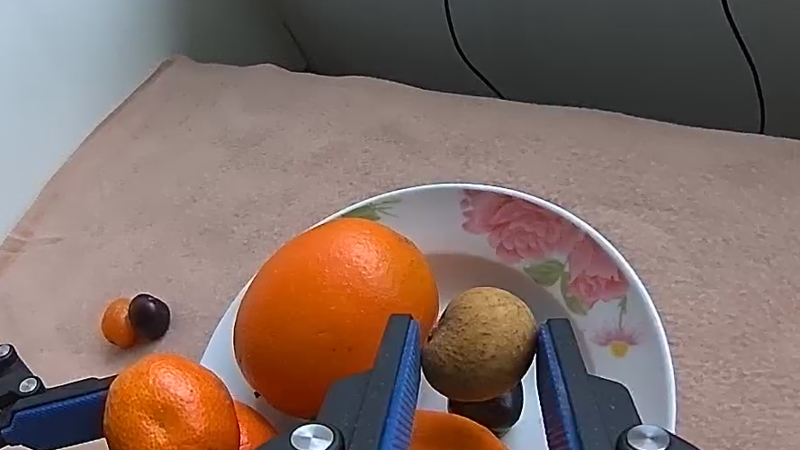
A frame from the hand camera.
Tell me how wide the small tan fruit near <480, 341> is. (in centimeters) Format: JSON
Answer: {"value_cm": 2.2}
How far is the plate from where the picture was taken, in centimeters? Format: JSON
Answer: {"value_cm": 21.1}
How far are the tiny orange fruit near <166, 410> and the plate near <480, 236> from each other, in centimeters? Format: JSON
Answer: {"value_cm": 13.1}
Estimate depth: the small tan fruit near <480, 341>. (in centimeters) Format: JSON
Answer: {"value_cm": 11.3}
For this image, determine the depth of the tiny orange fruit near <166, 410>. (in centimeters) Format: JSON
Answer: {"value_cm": 11.0}
